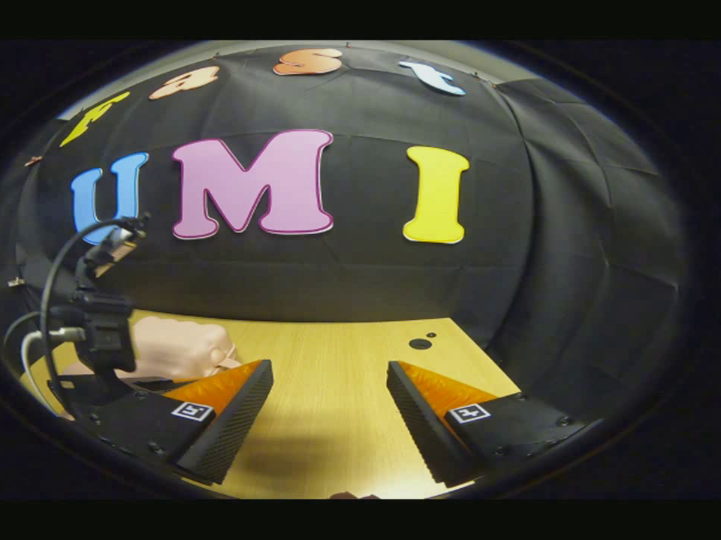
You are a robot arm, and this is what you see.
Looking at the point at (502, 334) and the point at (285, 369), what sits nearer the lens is the point at (285, 369).
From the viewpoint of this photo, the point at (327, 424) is 27 cm away.
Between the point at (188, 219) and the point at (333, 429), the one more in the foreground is the point at (333, 429).
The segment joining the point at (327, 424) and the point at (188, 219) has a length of 53 cm.
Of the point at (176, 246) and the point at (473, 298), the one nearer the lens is the point at (176, 246).
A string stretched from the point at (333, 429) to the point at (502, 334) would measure 74 cm.
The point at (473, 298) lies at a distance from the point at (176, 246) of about 82 cm.
